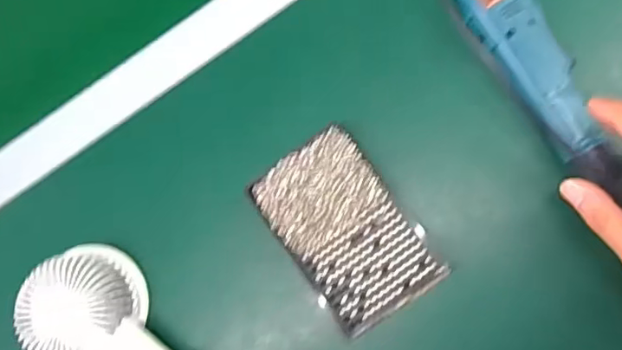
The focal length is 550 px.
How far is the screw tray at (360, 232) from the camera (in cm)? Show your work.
Opposite edges: (290, 152), (402, 306)
True size ≈ 14.2 cm
Size in pixels = √((402 - 290)² + (306 - 152)²) = 190 px
Distance = focal length · true size / size in pixels = 550 · 14.2 / 190 = 41.1 cm
